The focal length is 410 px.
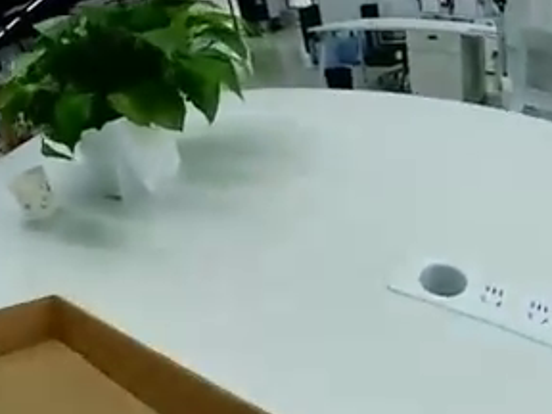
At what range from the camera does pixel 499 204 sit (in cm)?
42.0

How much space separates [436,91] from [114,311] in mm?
2932

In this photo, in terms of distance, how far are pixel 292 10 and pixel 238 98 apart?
519.2cm

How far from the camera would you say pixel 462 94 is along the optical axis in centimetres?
265.7

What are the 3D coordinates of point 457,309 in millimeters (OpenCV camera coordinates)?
(144, 73, 291)

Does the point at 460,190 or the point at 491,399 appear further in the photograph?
the point at 460,190

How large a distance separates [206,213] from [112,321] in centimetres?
18.9

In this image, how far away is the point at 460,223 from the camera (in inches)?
15.50

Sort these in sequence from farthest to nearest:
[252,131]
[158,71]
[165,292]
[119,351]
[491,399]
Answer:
1. [252,131]
2. [158,71]
3. [165,292]
4. [119,351]
5. [491,399]

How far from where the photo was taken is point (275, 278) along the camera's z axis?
0.36 meters

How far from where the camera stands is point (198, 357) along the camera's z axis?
28.9cm

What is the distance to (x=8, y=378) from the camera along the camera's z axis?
9.02 inches

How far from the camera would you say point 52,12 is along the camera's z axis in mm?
5225

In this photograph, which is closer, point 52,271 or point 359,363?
point 359,363

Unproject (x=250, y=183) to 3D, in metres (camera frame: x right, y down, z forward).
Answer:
(-0.034, -0.033, 0.547)

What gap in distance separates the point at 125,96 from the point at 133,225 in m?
0.17

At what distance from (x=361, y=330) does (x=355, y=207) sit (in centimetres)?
18.5

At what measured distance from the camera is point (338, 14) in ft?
15.84

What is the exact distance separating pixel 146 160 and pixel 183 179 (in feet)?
0.22

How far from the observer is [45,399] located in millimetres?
216

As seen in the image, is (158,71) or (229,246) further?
(158,71)

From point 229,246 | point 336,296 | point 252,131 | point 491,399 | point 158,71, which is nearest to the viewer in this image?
point 491,399

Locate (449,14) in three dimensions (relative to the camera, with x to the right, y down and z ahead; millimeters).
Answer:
(2029, -2464, 4186)
